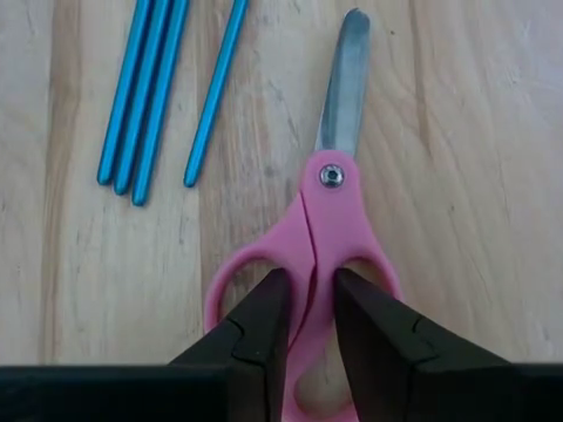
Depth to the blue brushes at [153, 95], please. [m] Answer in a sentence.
The blue brushes at [153, 95] has a depth from the camera of 0.110m.
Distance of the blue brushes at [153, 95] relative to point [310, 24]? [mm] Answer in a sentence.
The segment joining point [310, 24] and the blue brushes at [153, 95] has a length of 51mm.
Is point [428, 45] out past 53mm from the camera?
yes
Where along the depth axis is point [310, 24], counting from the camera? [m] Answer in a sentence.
The estimated depth of point [310, 24] from the camera is 0.113m.
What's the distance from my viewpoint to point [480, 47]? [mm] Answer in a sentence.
In this image, the depth of point [480, 47] is roughly 112mm.
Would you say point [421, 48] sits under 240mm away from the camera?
yes
